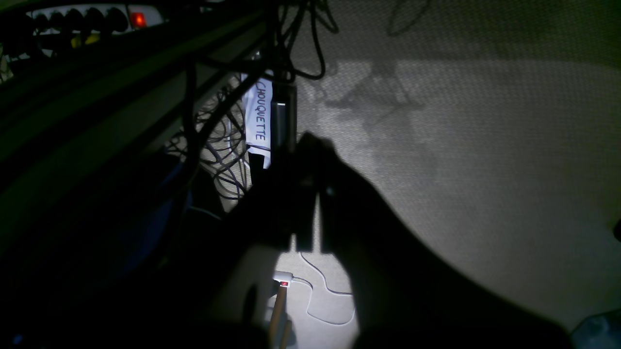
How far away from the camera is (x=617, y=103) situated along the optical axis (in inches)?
15.76

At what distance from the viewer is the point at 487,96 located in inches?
16.09

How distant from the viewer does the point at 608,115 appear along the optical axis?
0.412 m

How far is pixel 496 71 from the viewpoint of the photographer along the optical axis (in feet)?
1.278

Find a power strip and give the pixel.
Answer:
[88, 20]

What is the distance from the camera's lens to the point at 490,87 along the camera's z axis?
40.1cm

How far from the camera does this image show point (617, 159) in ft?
1.472
